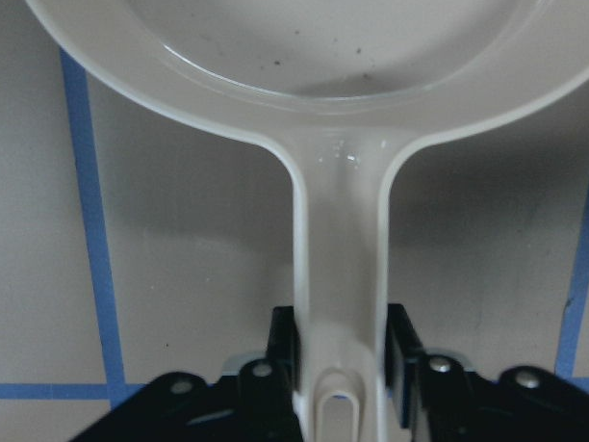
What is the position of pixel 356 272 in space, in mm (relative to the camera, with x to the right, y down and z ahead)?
(21, 17, 153)

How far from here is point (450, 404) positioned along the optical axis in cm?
8.5

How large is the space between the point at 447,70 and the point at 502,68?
22mm

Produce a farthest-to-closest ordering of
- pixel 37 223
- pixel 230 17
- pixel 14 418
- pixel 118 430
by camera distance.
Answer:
1. pixel 14 418
2. pixel 37 223
3. pixel 230 17
4. pixel 118 430

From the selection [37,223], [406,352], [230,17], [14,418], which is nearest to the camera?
[406,352]

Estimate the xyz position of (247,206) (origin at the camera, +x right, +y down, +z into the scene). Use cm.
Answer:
(-2.2, -0.7, 21.2)

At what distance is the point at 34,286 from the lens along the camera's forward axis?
0.734 ft

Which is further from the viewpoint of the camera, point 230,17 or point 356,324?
point 230,17

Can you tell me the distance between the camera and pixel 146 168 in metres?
0.207

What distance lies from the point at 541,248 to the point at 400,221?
7.2 centimetres

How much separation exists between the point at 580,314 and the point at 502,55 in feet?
0.454

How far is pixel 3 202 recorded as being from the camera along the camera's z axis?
212mm

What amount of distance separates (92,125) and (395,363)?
16.2 cm

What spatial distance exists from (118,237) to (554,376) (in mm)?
186

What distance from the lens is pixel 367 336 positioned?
6.11 inches

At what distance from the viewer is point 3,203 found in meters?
0.212

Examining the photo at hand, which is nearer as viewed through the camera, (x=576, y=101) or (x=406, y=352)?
(x=406, y=352)

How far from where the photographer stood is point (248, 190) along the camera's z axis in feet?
0.688

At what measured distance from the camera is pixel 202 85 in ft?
0.601

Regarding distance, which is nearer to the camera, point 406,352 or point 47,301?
point 406,352

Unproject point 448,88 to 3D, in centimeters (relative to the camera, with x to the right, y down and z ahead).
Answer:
(6.5, -5.6, 18.9)

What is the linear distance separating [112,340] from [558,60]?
23.3cm

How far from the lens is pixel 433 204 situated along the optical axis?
211 mm
